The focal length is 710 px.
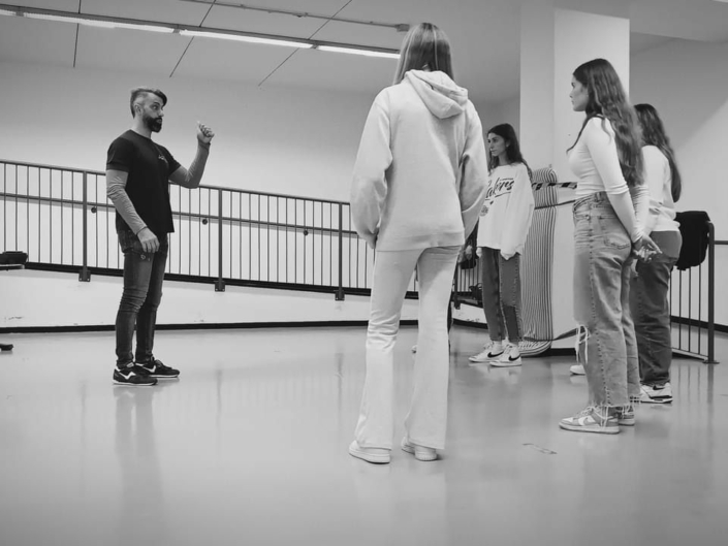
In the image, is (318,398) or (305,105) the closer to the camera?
(318,398)

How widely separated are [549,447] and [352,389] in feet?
4.52

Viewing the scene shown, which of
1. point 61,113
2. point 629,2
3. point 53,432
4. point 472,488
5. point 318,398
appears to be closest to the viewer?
point 472,488

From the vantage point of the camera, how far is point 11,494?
1970 millimetres

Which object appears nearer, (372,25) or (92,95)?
(372,25)

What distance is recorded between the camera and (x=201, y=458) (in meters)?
2.35

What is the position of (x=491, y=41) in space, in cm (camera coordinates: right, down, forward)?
(129, -235, 718)

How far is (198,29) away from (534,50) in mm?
3158

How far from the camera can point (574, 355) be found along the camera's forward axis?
16.8 feet

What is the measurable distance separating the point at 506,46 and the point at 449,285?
5.66 metres

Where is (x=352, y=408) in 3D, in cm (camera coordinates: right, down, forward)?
(-5, 62, 323)

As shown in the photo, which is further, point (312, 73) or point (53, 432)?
point (312, 73)

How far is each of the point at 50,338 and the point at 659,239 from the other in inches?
200

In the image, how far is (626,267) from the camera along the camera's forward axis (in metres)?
2.82

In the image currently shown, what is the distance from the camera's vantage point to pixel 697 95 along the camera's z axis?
23.7 ft

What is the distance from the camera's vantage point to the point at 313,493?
200 centimetres

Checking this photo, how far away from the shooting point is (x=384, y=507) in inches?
74.6

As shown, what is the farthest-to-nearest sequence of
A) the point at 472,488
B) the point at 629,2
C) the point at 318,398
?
the point at 629,2, the point at 318,398, the point at 472,488

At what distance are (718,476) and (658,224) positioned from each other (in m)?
1.42

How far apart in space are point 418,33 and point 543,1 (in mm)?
3257

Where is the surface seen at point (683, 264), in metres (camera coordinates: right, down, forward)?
(1.88, -0.05, 4.17)

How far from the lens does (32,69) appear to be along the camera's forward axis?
26.9ft

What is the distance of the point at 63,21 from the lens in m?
6.33
